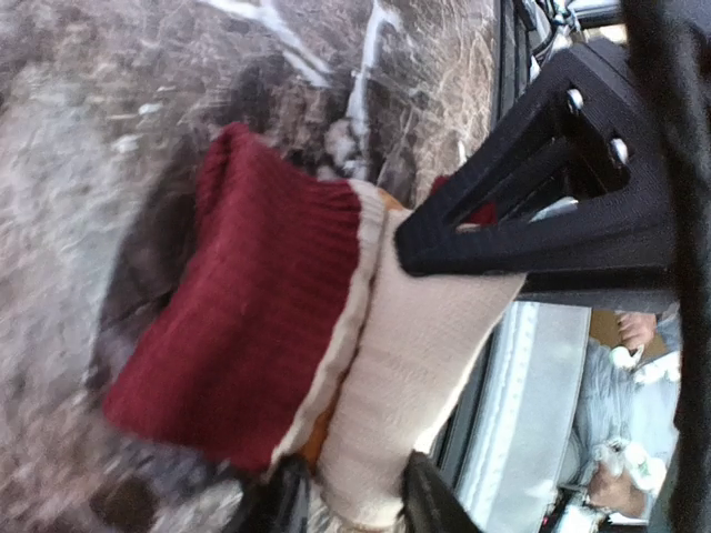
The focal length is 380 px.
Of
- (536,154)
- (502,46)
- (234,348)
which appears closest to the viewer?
(234,348)

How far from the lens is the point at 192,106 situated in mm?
73

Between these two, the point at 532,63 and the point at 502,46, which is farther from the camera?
the point at 532,63

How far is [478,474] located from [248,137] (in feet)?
0.711

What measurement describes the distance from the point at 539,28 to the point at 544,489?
1.873ft

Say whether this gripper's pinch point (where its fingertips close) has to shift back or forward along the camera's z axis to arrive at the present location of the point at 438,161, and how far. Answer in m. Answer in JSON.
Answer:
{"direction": "forward", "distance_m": 0.059}

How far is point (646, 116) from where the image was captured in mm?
64

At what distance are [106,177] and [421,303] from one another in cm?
7.4

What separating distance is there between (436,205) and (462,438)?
141 millimetres

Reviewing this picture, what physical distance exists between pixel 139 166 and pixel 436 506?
3.42 inches

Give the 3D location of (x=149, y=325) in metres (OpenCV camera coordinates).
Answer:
(-0.039, 0.011, 0.068)

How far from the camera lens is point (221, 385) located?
0.237 feet

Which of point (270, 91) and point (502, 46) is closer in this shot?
point (270, 91)

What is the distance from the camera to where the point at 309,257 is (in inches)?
3.30

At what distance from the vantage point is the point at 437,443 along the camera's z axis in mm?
160

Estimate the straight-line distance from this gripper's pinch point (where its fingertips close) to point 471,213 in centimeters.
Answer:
7.3

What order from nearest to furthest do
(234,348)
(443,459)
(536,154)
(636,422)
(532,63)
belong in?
1. (234,348)
2. (536,154)
3. (443,459)
4. (532,63)
5. (636,422)

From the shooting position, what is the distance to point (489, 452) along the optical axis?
0.676 feet

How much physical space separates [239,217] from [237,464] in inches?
2.19

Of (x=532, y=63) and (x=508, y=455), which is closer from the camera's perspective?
(x=508, y=455)

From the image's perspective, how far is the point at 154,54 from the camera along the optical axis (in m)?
0.064

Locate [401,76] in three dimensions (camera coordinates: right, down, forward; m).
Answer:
(0.021, -0.072, 0.130)

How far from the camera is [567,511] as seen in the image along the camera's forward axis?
617 mm

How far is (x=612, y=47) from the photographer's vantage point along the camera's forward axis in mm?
72

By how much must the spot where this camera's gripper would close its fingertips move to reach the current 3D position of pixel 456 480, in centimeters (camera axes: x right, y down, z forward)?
(5.8, 6.4, 9.1)

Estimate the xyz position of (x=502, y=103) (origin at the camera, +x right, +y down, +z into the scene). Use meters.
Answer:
(0.100, -0.105, 0.215)

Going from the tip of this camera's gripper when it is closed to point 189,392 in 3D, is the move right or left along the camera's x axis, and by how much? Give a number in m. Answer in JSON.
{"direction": "left", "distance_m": 0.033}
